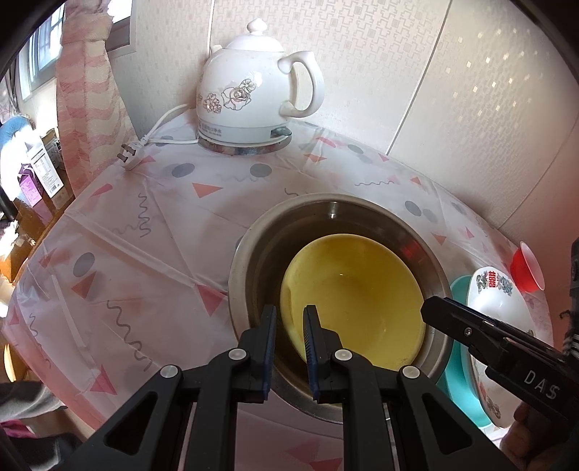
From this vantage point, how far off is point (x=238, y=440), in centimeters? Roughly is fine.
~11 centimeters
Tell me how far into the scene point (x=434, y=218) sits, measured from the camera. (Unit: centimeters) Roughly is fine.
~29 centimeters
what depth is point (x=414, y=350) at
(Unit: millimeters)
~130 millimeters
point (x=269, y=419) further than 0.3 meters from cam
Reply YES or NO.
NO
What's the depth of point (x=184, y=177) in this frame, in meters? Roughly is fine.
~0.24 meters
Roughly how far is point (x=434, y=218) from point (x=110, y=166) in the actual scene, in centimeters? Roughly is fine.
~50 centimeters
